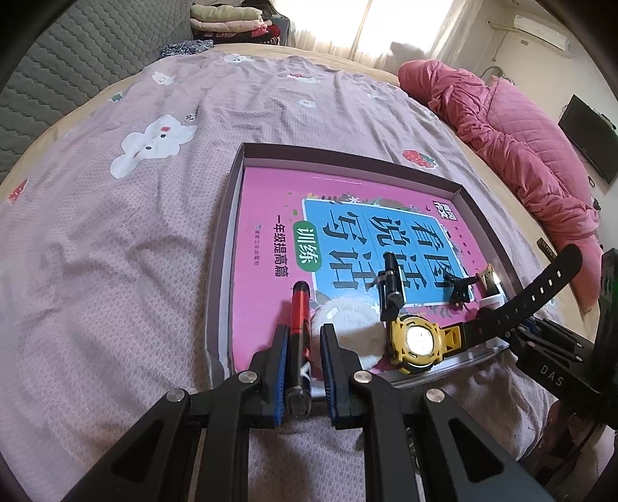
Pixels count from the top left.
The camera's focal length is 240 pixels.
| the small black clip at (461, 288) z-depth (centimetres) | 18 |
| far object the pink book at (262, 270) vs the yellow watch at (415, 340) | pink book |
| distance camera to the red-and-black pen at (298, 324) (centimetres) | 12 |
| depth reading for the mauve printed sheet at (135, 251) (centimetres) | 15 |
| camera-to-point (376, 261) distance (centimetres) | 19 |
| nearest pick (the white round lid at (347, 320), point (428, 238)) | white round lid at (347, 320) |
| the shallow dark box at (347, 162) depth from viewpoint (centimetres) | 24 |
| point (209, 219) vs point (379, 178) nearer camera | point (209, 219) |
